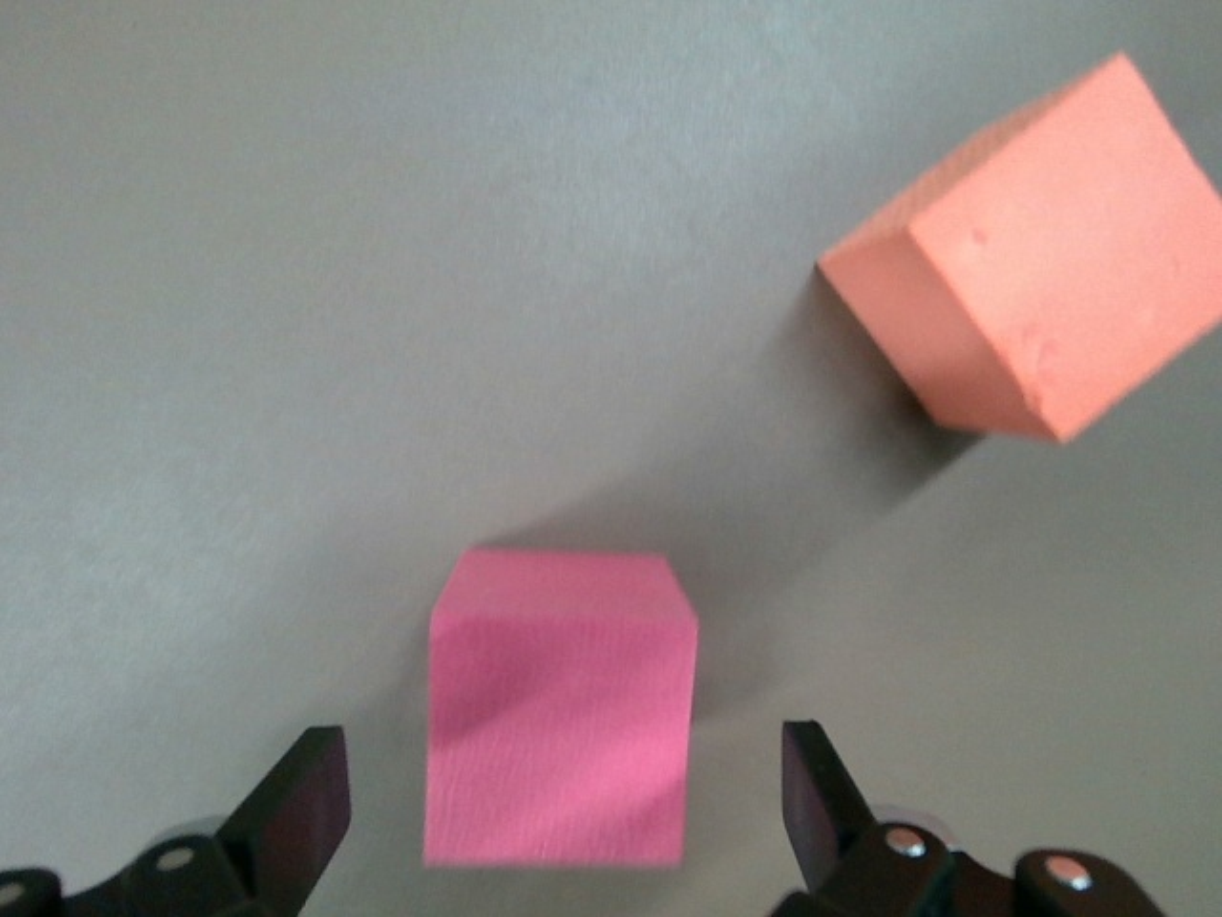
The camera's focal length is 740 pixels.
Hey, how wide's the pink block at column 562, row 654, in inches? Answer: I'd put it at 2.3 in.
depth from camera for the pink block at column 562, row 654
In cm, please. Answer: It's roughly 16.4 cm from the lens.
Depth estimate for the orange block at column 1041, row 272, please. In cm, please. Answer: Somewhere near 16.2 cm.
